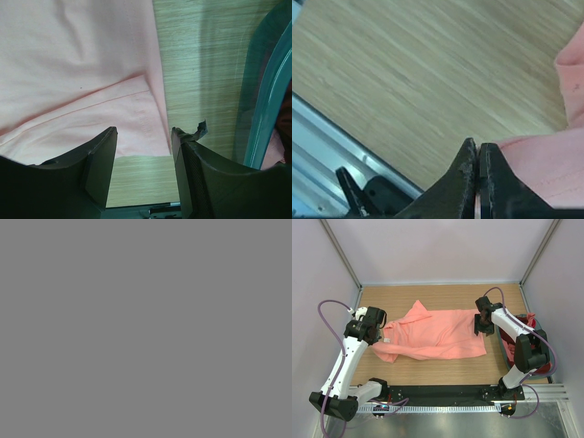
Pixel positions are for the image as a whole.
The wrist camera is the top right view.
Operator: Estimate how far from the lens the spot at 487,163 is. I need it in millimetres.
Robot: Roughly 124 mm.
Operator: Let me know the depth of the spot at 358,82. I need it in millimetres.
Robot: Approximately 393 mm.
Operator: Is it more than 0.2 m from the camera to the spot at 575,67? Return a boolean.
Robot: True
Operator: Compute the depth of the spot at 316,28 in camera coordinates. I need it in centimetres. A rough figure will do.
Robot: That's 40 cm.
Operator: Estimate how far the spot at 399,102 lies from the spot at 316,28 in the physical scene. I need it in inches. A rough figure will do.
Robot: About 4 in.
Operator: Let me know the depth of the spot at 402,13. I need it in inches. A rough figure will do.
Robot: Depth: 14 in.
